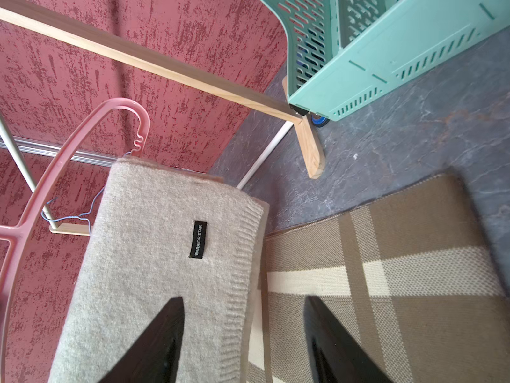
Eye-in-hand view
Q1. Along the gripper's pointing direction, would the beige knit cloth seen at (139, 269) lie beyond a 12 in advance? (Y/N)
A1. N

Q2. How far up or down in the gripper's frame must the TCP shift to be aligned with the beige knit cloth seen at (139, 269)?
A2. down 4.8 in

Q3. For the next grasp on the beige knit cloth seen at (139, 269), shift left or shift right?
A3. left

